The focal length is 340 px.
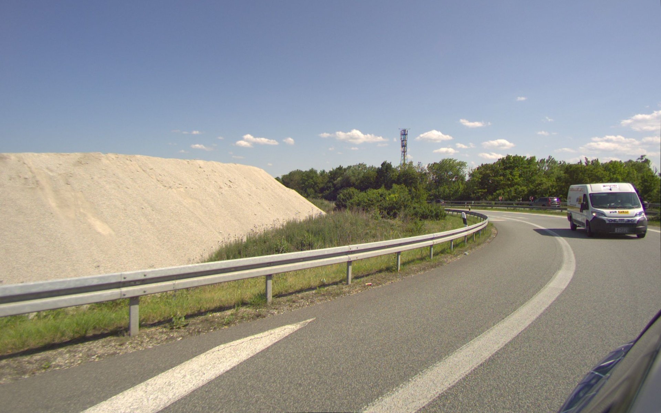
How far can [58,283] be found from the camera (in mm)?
19439

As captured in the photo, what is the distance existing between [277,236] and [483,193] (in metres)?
65.3

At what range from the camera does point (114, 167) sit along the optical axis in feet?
102

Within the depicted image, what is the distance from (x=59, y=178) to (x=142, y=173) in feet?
23.2

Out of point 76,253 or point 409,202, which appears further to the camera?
point 409,202

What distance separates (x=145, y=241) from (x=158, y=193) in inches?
278

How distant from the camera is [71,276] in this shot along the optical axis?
20.2m

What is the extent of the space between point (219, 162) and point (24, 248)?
26069 millimetres

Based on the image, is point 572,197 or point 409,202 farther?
point 409,202

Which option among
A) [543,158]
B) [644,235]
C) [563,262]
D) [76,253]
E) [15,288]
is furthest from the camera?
[543,158]

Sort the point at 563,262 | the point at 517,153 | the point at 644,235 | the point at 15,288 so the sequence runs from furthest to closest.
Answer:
the point at 517,153
the point at 15,288
the point at 644,235
the point at 563,262

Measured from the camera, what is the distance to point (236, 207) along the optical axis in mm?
36779

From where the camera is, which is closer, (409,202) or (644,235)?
(644,235)

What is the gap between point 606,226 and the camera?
1496 cm

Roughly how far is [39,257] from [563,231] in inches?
1173

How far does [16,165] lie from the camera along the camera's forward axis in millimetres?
25456

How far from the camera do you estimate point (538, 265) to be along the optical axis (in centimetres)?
863

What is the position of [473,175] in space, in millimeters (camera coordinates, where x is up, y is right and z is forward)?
(5880, 32990, 76306)

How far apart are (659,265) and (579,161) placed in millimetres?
68642

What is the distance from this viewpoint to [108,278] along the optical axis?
21.3 m

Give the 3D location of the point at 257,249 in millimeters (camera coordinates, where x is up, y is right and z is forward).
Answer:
(-3067, -4664, 23131)

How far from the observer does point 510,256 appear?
10315 mm

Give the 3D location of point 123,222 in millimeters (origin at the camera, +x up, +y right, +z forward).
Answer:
(-1447, -15386, 25888)
